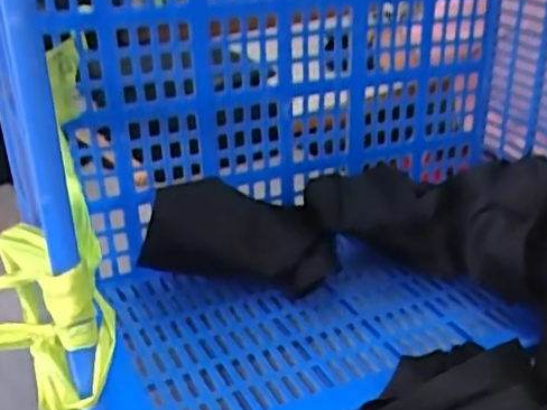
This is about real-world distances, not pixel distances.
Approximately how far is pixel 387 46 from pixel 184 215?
319 mm

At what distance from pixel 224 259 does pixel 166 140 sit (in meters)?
0.14

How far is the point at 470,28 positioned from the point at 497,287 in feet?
1.13

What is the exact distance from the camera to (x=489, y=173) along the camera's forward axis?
0.77m

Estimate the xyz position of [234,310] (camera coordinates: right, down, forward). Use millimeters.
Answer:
(-40, 113, 754)

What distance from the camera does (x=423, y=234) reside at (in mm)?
760

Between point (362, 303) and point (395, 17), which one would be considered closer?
point (362, 303)

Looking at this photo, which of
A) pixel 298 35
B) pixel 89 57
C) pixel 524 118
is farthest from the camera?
pixel 524 118

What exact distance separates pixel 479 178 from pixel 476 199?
2.6 centimetres

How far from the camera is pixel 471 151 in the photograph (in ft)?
3.10

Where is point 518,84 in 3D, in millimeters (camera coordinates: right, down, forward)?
(291, -143, 842)

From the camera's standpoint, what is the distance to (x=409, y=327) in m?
0.72

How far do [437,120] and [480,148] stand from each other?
8.2 cm

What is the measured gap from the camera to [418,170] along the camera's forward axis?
0.93m

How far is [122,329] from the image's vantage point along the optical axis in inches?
28.55

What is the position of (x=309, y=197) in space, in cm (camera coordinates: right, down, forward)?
(4.1, -0.7, 78.7)

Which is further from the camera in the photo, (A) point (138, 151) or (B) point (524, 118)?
(B) point (524, 118)

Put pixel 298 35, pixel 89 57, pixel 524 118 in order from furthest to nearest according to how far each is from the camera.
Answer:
pixel 524 118
pixel 298 35
pixel 89 57

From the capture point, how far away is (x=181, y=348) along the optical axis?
0.69m

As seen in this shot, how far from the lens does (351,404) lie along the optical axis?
59.9cm

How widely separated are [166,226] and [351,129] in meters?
0.27

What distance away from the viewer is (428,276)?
789 millimetres
